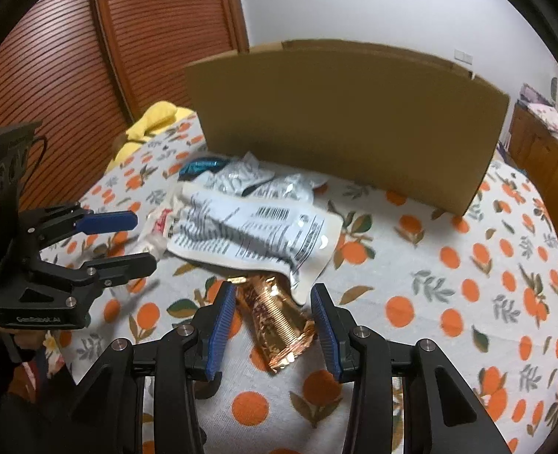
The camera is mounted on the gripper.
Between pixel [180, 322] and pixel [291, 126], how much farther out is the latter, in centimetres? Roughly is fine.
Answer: About 6 centimeters.
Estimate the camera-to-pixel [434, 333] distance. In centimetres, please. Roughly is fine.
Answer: About 11 centimeters.
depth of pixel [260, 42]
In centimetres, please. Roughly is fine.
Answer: About 165 centimeters.
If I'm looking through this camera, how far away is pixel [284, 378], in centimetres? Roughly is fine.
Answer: About 11 centimeters.
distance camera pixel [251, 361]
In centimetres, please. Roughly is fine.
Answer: About 11 centimeters.
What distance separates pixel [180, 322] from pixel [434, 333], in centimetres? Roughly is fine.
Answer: About 17 centimeters.
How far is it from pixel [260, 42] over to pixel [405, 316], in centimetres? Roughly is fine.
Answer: About 240 centimeters.
